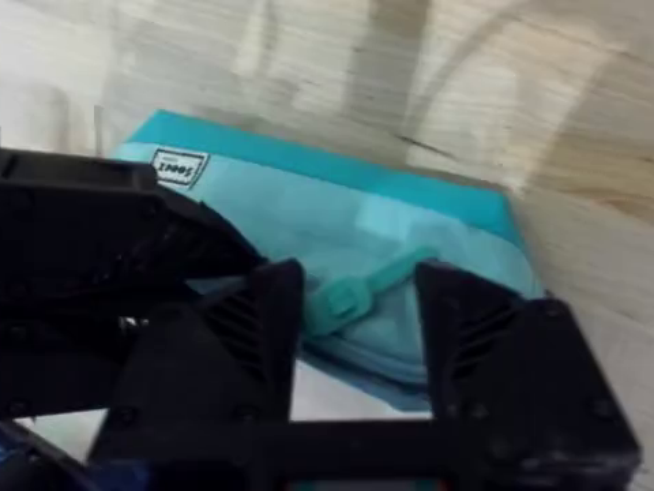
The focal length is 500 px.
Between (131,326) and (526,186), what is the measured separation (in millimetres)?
182

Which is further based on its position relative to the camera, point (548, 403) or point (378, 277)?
point (378, 277)

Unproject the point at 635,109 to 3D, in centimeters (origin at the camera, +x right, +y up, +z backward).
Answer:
(13.0, 5.7, -20.2)

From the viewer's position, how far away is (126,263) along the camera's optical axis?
0.577ft

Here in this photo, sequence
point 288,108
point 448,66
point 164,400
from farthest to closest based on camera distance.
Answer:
point 288,108
point 448,66
point 164,400

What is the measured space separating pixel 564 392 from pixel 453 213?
0.113 metres

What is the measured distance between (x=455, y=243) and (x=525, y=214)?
0.045m

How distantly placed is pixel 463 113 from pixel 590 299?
0.355ft

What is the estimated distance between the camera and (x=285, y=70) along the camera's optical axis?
26.6 centimetres

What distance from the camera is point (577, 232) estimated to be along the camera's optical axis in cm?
22.7

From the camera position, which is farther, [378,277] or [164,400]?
[378,277]

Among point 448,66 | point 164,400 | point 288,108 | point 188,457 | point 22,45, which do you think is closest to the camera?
point 188,457

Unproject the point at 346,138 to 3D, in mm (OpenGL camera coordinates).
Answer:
(11, 57, -263)

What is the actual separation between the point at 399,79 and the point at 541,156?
0.252 feet

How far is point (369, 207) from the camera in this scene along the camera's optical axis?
22.2cm

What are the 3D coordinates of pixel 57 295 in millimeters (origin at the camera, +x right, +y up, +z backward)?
(-88, -16, -169)

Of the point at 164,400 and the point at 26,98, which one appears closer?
the point at 164,400

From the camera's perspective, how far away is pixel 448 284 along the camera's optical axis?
16.8 cm

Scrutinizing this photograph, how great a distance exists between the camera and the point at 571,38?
20.4 centimetres

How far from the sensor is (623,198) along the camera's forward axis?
0.702 ft

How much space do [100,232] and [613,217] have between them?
209 mm

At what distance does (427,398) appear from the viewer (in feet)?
0.659

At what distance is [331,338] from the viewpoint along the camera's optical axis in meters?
0.193
